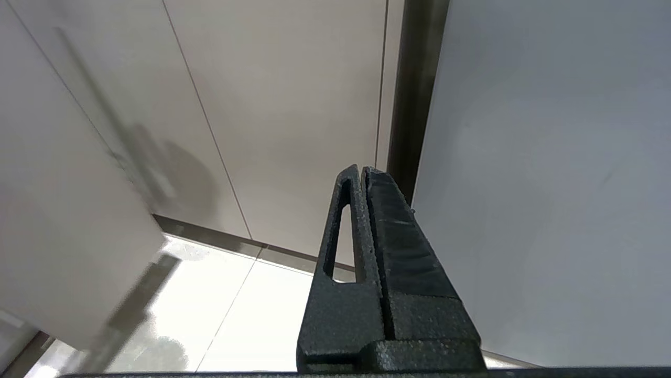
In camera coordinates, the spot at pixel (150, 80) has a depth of 57.2 centimeters.
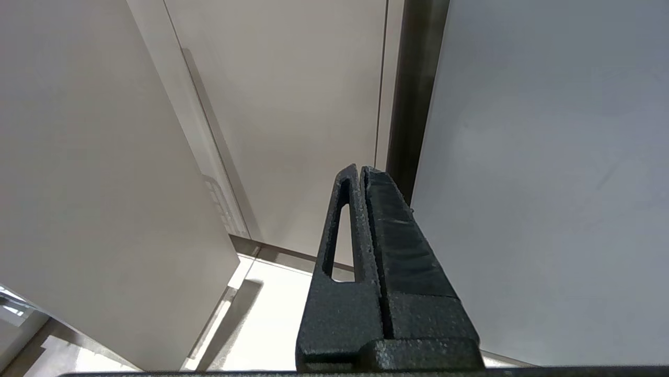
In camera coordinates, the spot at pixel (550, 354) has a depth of 67.8 centimeters.
